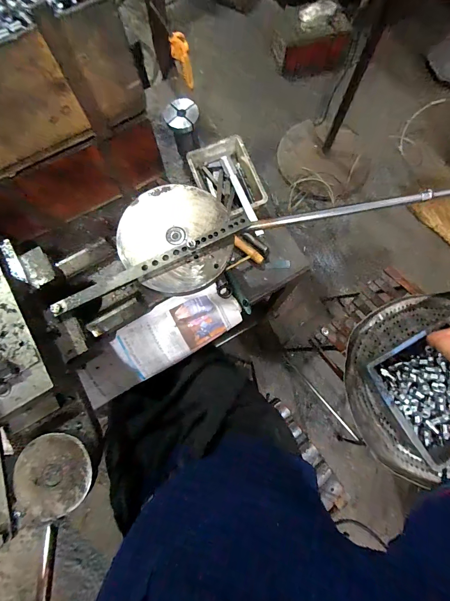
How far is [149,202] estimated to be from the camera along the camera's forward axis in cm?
49.1

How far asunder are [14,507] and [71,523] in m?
1.062

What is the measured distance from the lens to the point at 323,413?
120.8cm

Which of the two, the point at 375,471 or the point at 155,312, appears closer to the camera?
the point at 155,312

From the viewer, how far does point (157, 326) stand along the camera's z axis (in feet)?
1.820

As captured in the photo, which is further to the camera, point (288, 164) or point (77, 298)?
point (288, 164)

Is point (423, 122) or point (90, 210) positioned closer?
point (90, 210)

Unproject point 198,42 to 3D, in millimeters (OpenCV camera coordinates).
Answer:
(-139, -1346, 1540)

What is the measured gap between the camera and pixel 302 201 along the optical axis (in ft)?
4.714

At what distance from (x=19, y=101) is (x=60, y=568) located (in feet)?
4.923

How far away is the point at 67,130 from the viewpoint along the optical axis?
18.81 inches

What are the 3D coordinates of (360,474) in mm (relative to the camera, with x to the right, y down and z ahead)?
(528, 677, 1149)

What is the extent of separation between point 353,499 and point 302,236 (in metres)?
1.097

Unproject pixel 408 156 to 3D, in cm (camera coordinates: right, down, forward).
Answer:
(93.5, -73.4, 150.0)

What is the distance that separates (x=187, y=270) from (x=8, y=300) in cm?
25.0

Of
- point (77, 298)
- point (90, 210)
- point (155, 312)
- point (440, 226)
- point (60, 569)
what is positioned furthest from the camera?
point (440, 226)

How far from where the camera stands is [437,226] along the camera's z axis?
139.6cm

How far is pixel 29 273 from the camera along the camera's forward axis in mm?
464

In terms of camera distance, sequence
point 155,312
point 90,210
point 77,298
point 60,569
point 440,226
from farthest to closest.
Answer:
point 440,226 → point 60,569 → point 90,210 → point 155,312 → point 77,298

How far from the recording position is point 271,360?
127.1 cm

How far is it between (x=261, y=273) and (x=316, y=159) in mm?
1105

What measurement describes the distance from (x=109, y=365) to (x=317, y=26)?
1.976 m

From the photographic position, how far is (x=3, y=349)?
38.4 cm
